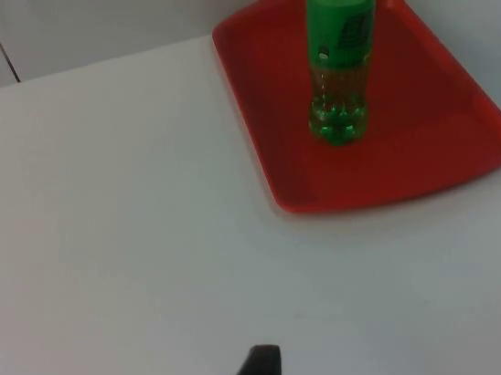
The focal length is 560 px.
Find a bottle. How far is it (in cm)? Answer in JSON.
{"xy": [341, 82], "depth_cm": 53.0}
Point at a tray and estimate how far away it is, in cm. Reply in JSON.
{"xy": [431, 119], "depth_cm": 60.5}
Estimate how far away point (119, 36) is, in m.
0.691
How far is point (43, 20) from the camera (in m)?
0.644
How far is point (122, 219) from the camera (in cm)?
53.9
